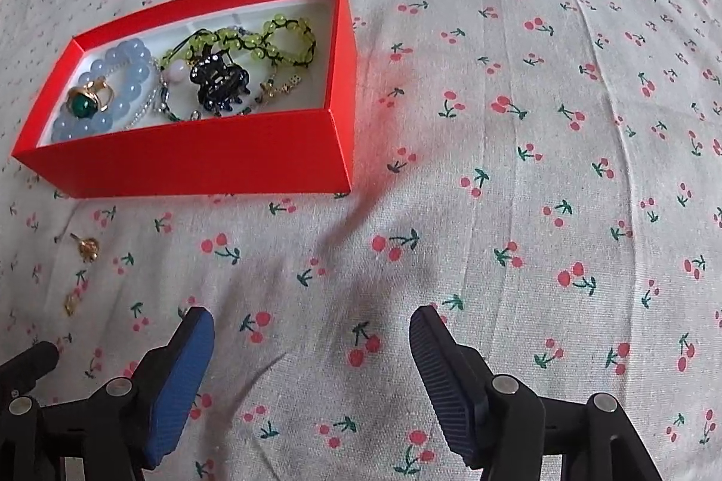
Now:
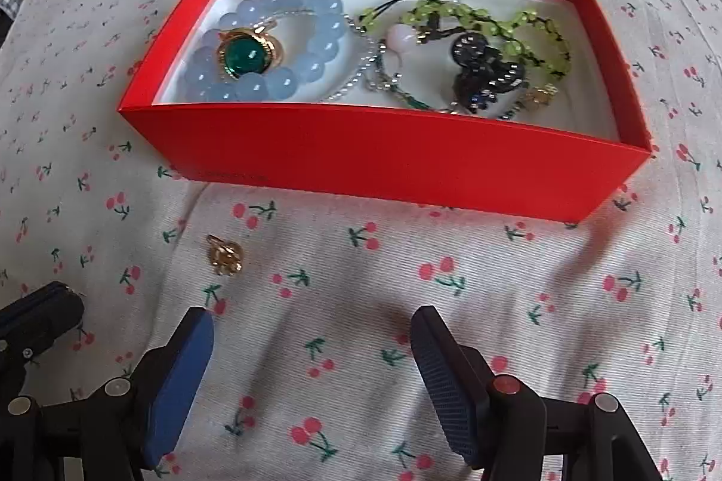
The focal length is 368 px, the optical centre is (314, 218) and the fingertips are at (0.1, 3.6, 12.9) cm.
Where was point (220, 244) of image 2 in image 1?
[84, 241]
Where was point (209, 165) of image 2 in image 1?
[77, 185]
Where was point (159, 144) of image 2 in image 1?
[44, 175]
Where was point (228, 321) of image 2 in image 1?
[88, 295]
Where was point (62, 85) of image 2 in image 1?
[2, 134]
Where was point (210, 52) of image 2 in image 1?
[65, 106]
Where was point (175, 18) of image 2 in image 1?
[52, 80]
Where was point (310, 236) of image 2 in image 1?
[133, 228]
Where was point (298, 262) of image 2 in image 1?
[126, 248]
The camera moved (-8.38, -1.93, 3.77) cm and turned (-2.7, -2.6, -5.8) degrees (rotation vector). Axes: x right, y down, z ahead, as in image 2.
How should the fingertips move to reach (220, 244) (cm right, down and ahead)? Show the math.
Match in image 1: (84, 241)
Lens distortion: too large to triangulate
Estimated depth ≈ 14.9 cm
Right of the camera = (x - centre x) * depth / focal length = (220 - 314) * 14.9 / 368 = -3.8 cm
Down from the camera = (y - centre y) * depth / focal length = (244 - 218) * 14.9 / 368 = 1.1 cm
From the fingertips = (right, down, depth) - fingertips = (-3.8, 1.1, 14.9) - (0.1, 3.6, 12.9) = (-3.9, -2.5, 2.0) cm
Is that point where the fingertips would close? no
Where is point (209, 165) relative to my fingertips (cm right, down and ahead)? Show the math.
Match in image 1: (77, 185)
Lens distortion: too large to triangulate
Estimated depth ≈ 14.5 cm
Right of the camera ≈ -4.3 cm
Down from the camera ≈ -2.2 cm
From the fingertips = (right, down, depth) - fingertips = (-4.3, -2.2, 14.5) - (0.1, 3.6, 12.9) = (-4.4, -5.8, 1.6) cm
Is that point where the fingertips would close? no
